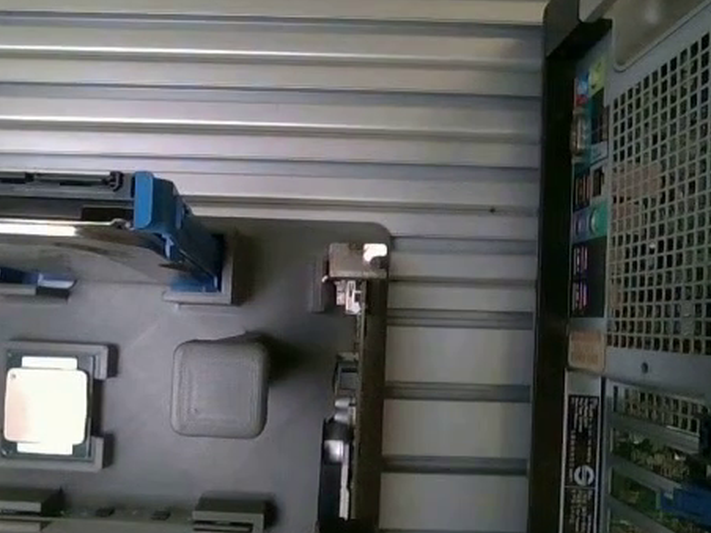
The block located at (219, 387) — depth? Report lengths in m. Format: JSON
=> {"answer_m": 0.184}
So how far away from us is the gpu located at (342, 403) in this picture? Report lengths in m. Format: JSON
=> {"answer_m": 0.259}
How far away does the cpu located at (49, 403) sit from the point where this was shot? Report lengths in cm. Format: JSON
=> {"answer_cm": 29.9}
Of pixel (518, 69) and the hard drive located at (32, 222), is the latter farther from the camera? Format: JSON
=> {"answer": false}
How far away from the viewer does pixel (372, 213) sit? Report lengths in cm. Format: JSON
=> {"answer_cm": 34.4}
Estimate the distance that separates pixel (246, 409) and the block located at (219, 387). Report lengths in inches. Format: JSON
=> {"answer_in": 0.4}
